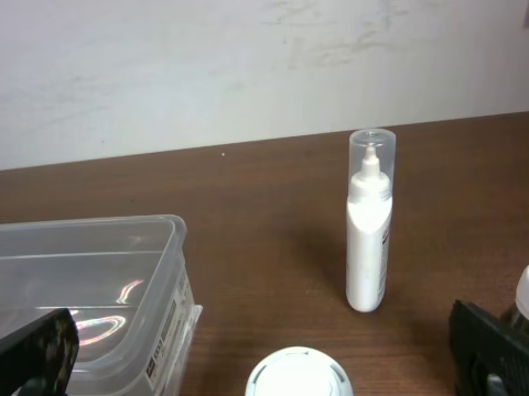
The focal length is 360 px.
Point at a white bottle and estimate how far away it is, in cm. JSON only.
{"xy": [369, 201], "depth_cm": 24.6}
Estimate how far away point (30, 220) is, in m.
0.512
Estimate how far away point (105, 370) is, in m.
0.178
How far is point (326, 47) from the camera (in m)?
0.542
